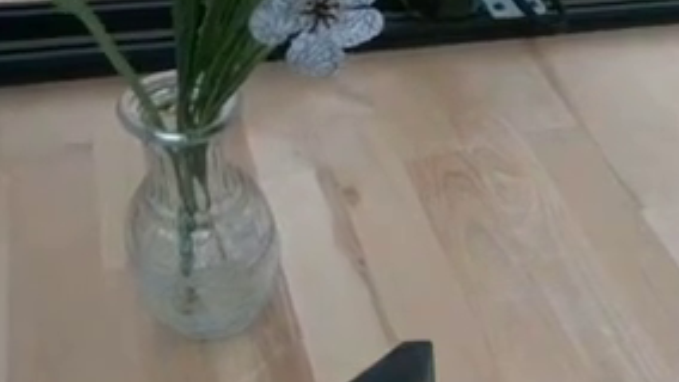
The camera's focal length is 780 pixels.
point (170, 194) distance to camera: 36 centimeters
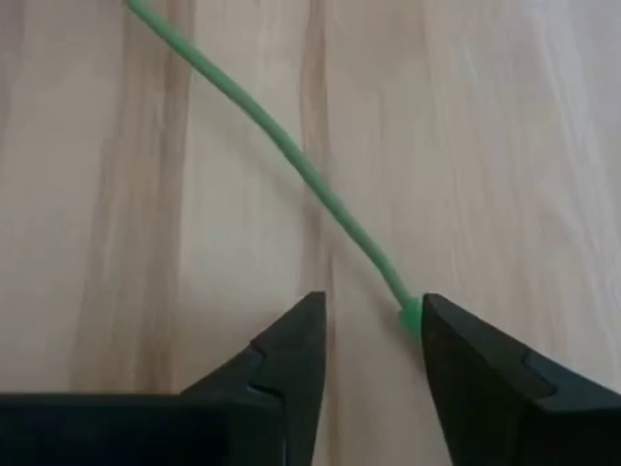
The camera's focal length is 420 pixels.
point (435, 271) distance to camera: 15 centimeters
